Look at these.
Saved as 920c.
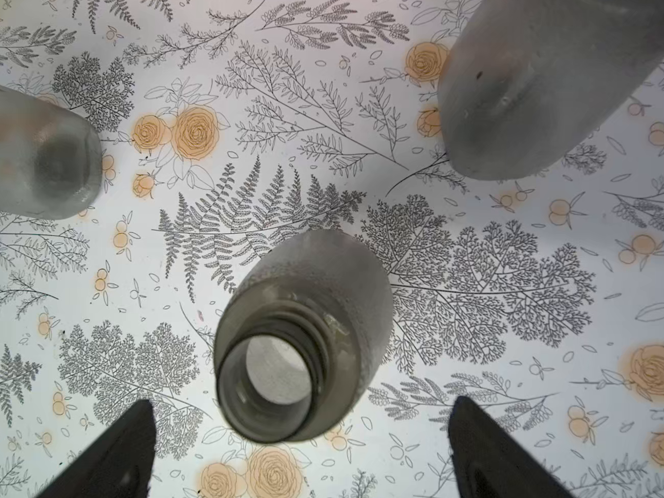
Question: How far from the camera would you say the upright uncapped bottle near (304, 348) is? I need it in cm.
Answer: The estimated depth of the upright uncapped bottle near (304, 348) from the camera is 8.5 cm.

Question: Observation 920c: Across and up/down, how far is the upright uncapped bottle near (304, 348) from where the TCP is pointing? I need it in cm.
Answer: Depth aside, aligning with the upright uncapped bottle near (304, 348) needs a move of 0.1 cm right and 2.4 cm up.

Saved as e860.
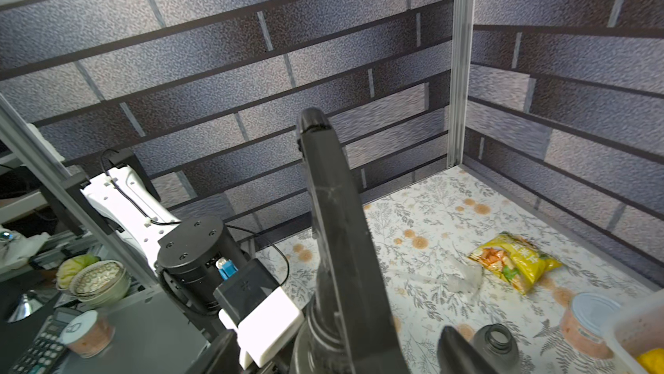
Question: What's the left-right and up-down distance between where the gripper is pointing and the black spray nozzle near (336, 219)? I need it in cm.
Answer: In the plane at right angles to the fingers, the tool must move to align with the black spray nozzle near (336, 219) by 0.1 cm left and 4.6 cm up.

